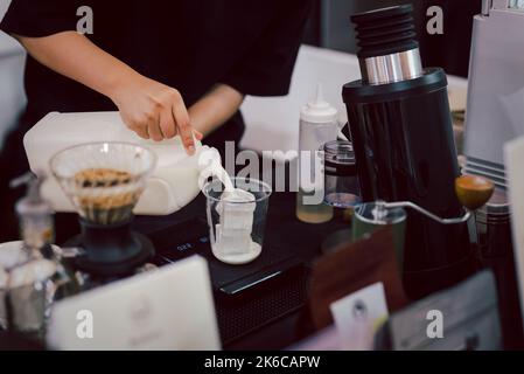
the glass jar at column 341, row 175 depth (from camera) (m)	1.47
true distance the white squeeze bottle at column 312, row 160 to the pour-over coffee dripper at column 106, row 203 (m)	0.49
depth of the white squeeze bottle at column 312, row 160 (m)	1.53
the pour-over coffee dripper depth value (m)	1.10
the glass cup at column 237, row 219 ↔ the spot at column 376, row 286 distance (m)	0.27
